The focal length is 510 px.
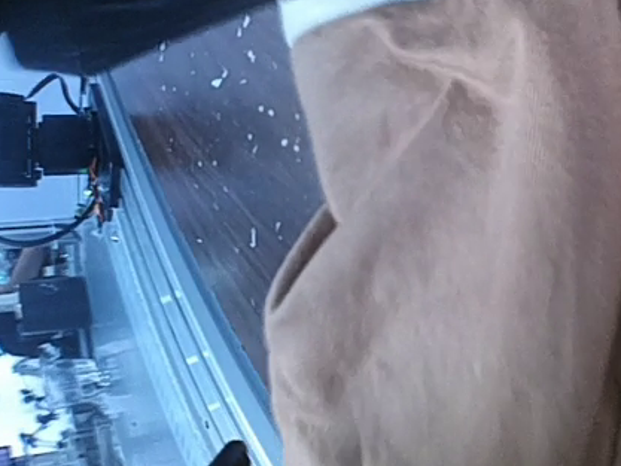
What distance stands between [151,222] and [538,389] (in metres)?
0.31

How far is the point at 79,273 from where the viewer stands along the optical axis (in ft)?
2.70

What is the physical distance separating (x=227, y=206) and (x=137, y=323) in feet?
0.78

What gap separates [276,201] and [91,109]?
0.39 m

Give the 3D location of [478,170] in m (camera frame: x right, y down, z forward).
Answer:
(0.028, -0.010, 0.079)

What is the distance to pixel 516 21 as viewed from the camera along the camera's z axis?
7.3cm

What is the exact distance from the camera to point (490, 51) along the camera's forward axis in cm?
7.9

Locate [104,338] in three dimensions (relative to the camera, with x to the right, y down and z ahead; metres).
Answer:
(-0.273, 0.142, 0.628)

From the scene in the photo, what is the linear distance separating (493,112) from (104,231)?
0.49 meters

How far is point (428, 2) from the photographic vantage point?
0.288 ft

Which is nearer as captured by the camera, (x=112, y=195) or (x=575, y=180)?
(x=575, y=180)

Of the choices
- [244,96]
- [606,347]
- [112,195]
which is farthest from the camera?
[112,195]

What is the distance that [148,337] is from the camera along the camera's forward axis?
366mm

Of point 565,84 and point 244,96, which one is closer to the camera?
point 565,84

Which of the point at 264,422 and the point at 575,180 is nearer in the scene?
the point at 575,180

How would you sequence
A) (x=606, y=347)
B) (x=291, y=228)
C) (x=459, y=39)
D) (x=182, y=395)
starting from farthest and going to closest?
(x=182, y=395) > (x=291, y=228) > (x=459, y=39) > (x=606, y=347)

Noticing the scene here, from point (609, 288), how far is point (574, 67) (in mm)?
34

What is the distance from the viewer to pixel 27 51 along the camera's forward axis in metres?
0.07

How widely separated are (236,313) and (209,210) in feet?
0.16

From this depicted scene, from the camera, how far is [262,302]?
0.19 meters

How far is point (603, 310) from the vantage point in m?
0.06

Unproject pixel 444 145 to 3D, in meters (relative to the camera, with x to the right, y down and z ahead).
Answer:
(0.023, -0.015, 0.085)

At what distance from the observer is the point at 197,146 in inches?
9.48
